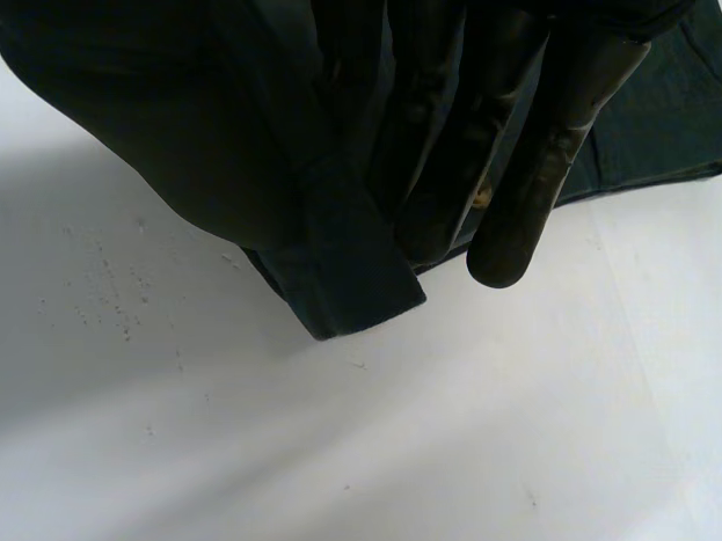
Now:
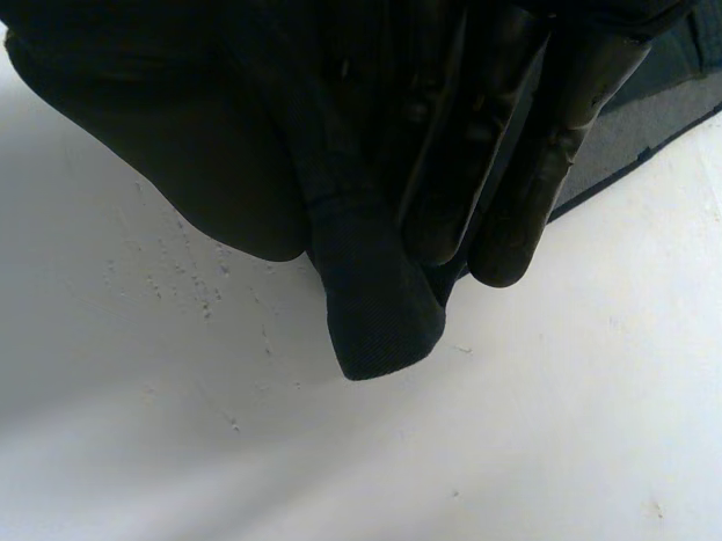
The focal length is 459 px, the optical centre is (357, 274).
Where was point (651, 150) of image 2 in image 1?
hidden
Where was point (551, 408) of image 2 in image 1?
[435, 413]
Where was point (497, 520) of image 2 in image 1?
[384, 508]
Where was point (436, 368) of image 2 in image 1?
[331, 381]
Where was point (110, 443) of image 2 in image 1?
[39, 447]
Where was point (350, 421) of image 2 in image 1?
[253, 425]
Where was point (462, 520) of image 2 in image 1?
[352, 509]
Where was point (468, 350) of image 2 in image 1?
[361, 365]
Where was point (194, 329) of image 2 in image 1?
[115, 350]
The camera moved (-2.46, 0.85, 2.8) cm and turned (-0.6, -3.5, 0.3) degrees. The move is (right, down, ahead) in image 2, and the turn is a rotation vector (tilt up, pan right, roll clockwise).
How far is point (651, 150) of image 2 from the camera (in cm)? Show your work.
In image 1: hidden, so can't triangulate
Depth ≈ 20.4 cm
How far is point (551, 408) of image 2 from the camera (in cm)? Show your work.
In image 1: (435, 413)
Lens distortion: small
Corrected for the turn = (435, 413) rotated by (0.6, 3.5, -0.3) degrees = (465, 409)
Parallax in x = 465 - 551 = -86 px
Pixels from centre = 465 - 357 = 108 px
Depth = (focal length * move right - pixels from centre * move ahead) / parallax = (459 * (-2.46) - 108 * 2.8) / (-86) = (-1129.14 - 302.4) / (-86) = -1431.54 / (-86) = 16.6 cm
